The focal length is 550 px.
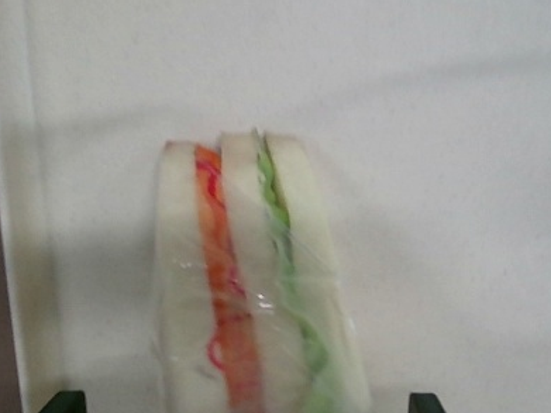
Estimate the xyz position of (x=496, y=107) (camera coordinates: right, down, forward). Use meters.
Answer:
(0.078, -0.035, 0.192)

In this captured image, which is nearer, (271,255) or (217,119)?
(271,255)

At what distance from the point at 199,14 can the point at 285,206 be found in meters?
0.075

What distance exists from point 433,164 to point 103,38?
12.4 cm

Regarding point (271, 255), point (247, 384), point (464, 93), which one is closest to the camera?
point (247, 384)

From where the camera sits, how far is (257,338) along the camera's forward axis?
140 mm

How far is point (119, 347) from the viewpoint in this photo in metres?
0.200

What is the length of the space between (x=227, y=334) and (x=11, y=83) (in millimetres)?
121

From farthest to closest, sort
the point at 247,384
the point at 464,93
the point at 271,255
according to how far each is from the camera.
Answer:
1. the point at 464,93
2. the point at 271,255
3. the point at 247,384

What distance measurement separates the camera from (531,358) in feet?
0.648

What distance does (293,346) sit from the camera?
0.139 metres

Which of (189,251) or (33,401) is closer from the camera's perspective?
(189,251)

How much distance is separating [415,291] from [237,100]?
0.093 metres

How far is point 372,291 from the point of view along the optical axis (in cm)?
19.7

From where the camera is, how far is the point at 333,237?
0.196 m

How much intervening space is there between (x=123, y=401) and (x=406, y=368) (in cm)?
10.6

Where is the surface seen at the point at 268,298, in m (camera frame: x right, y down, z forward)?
(-0.002, 0.025, 0.149)

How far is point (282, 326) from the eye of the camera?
0.143 metres

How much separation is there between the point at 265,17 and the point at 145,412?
0.149 meters

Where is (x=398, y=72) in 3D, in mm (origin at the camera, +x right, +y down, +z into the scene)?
(43, -47, 192)

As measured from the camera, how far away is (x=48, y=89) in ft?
0.640

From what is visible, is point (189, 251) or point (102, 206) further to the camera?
point (102, 206)

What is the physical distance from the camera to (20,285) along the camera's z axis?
0.196 meters
